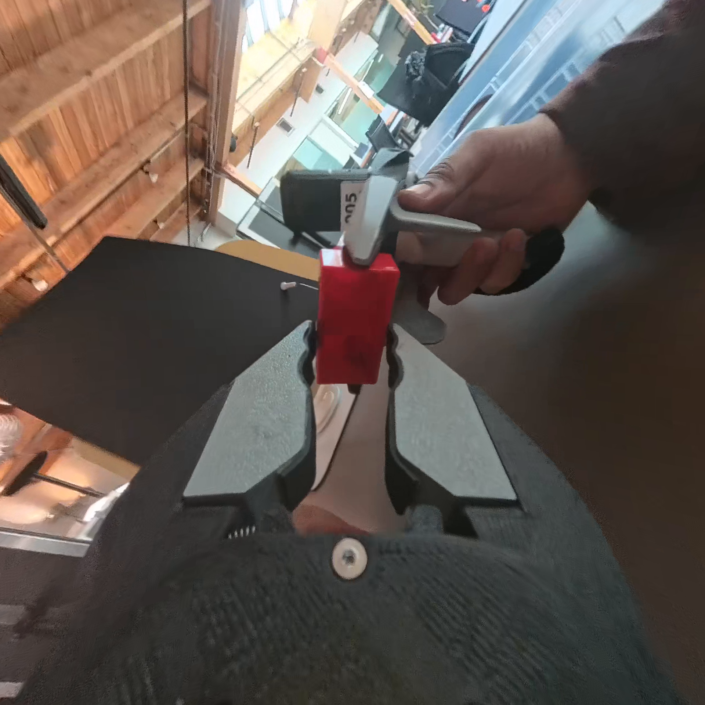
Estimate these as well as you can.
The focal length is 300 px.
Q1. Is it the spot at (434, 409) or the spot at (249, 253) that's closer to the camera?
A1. spot at (434, 409)

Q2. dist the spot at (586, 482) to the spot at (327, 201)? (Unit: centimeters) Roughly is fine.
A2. 25

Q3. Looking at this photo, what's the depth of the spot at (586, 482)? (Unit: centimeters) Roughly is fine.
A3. 14

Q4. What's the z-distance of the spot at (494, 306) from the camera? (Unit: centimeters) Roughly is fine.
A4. 27

